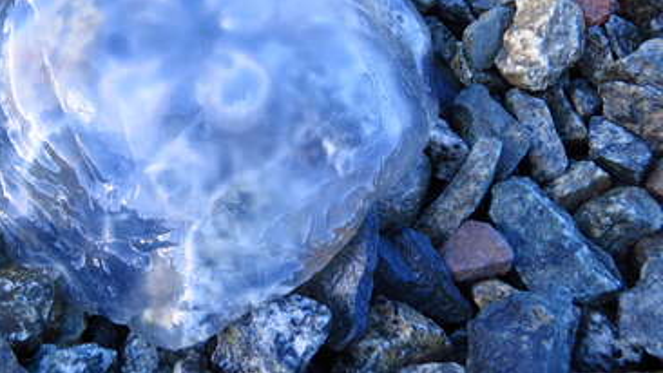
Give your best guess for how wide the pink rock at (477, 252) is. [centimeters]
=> 3.0
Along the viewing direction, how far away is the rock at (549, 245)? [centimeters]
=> 52.0
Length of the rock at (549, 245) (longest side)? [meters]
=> 0.065
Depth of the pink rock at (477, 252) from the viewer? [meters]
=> 0.516
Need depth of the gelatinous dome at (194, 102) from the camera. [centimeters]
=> 50.7
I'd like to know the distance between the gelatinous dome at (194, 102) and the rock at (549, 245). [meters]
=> 0.162
